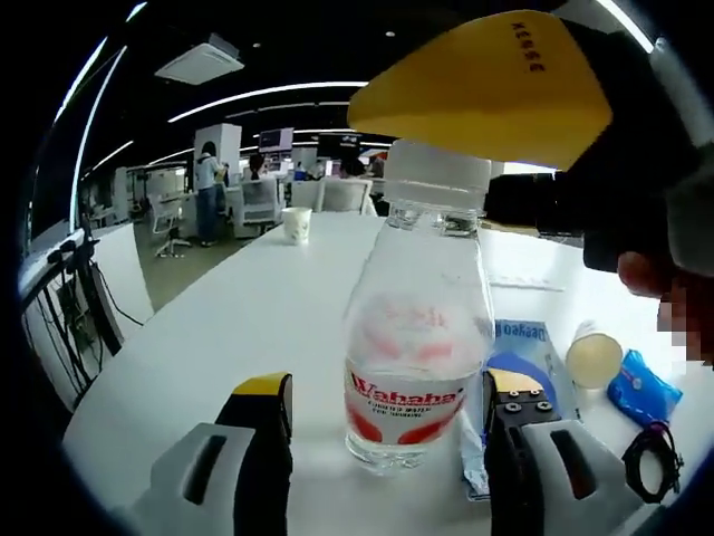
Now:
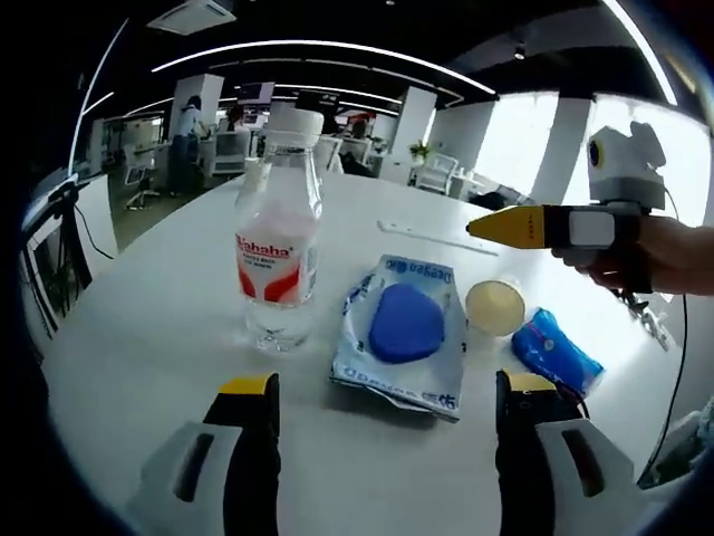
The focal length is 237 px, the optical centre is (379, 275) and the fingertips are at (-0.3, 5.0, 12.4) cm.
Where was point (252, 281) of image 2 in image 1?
[377, 429]
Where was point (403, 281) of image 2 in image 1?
[500, 348]
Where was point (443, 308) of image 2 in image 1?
[548, 373]
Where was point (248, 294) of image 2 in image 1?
[367, 437]
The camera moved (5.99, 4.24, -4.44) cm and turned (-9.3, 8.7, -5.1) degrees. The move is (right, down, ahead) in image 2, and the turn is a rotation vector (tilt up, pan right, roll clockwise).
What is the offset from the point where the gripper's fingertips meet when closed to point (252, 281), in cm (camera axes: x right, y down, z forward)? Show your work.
In image 1: (377, 429)
Lens distortion: too large to triangulate
Estimated depth ≈ 13.0 cm
Right of the camera ≈ -7.7 cm
Down from the camera ≈ 0.4 cm
Offset = (right, down, depth) − fingertips = (-7.7, 0.4, 13.0) − (-0.3, 5.0, 12.4) = (-7.4, -4.6, 0.6) cm
Between the fingers? no
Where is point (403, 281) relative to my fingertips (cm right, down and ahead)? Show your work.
In image 1: (500, 348)
Lens distortion: too large to triangulate
Estimated depth ≈ 29.5 cm
Right of the camera = (x − centre x) × depth / focal length = (403 − 379) × 29.5 / 237 = 3.0 cm
Down from the camera = (y − centre y) × depth / focal length = (281 − 275) × 29.5 / 237 = 0.7 cm
Offset = (right, down, depth) − fingertips = (3.0, 0.7, 29.5) − (-0.3, 5.0, 12.4) = (3.3, -4.3, 17.1) cm
Between the fingers? no
